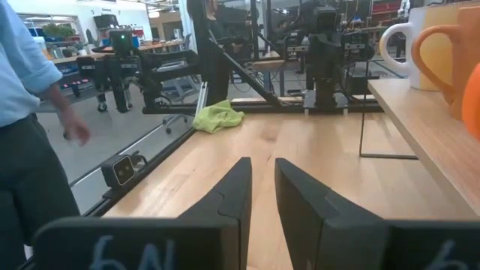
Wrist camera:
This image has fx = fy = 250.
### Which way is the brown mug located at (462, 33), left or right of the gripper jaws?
Right, no doubt.

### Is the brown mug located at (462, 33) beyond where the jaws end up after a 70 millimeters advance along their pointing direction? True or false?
True

